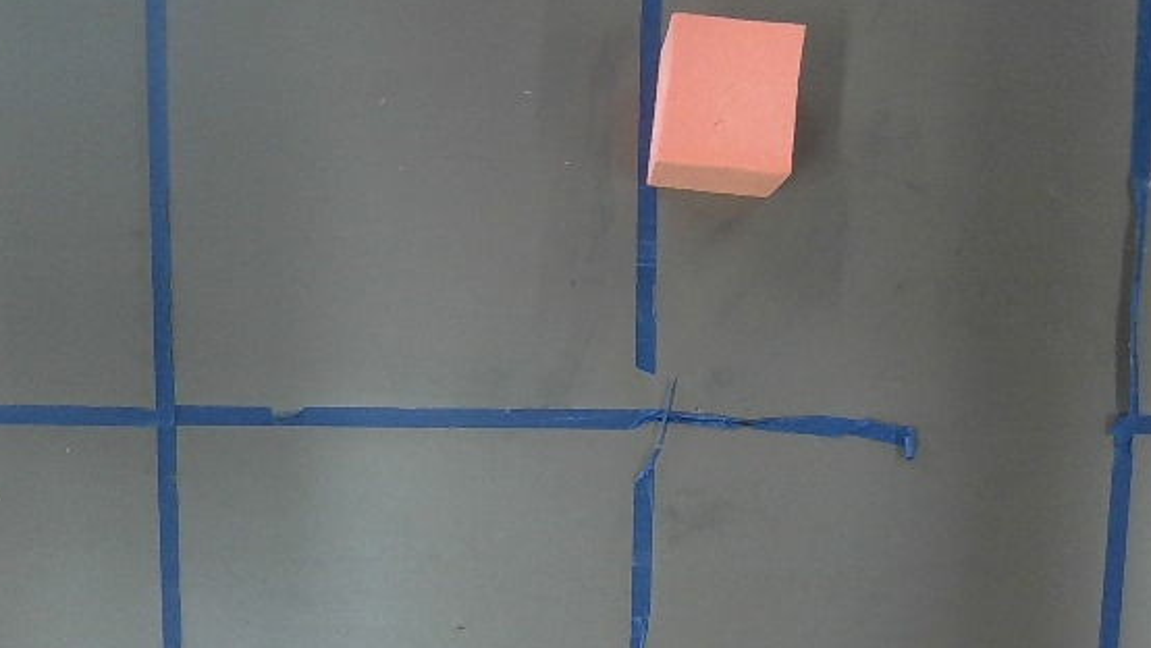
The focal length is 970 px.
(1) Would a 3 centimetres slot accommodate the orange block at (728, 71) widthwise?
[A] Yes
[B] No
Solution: B
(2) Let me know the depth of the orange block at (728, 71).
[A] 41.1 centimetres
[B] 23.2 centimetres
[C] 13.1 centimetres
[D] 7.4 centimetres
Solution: A
